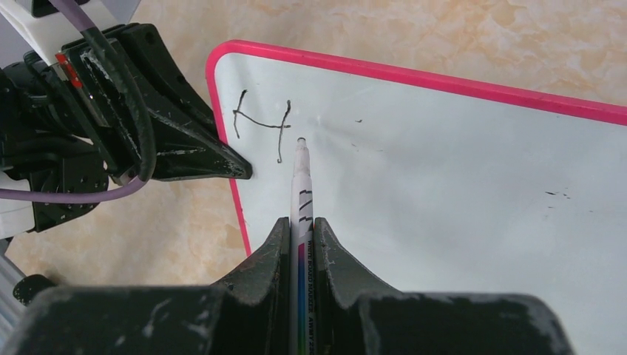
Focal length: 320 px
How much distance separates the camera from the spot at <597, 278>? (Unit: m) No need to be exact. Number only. 0.18
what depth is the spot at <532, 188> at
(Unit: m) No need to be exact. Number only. 0.16
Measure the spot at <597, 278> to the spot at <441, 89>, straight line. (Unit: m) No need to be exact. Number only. 0.15
